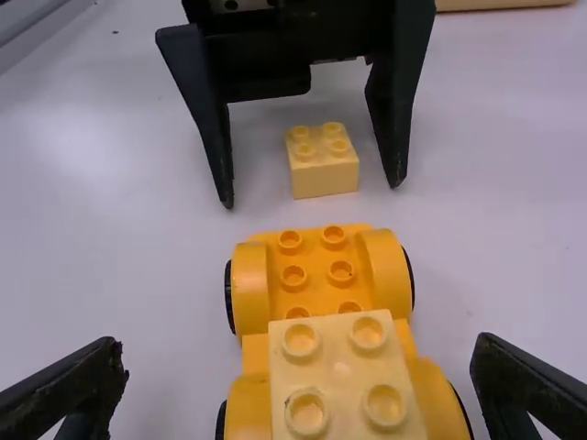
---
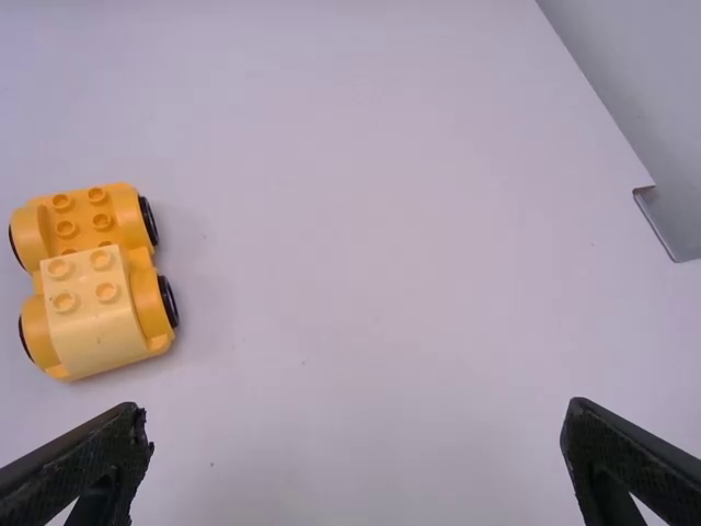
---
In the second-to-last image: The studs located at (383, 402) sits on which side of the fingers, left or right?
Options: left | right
right
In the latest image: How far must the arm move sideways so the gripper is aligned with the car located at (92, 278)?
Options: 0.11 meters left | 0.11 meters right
0.11 meters left
